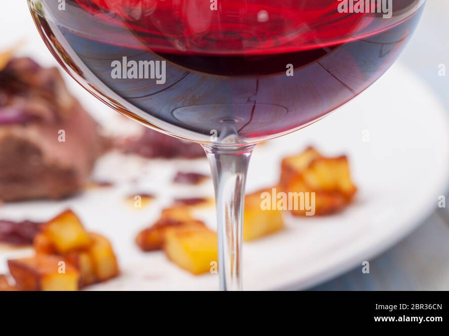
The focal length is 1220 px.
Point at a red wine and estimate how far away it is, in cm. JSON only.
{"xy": [228, 29], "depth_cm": 26.6}
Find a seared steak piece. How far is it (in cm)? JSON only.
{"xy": [14, 136], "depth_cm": 41.5}
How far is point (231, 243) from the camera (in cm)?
29.2
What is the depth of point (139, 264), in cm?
36.5
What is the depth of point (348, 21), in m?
0.272
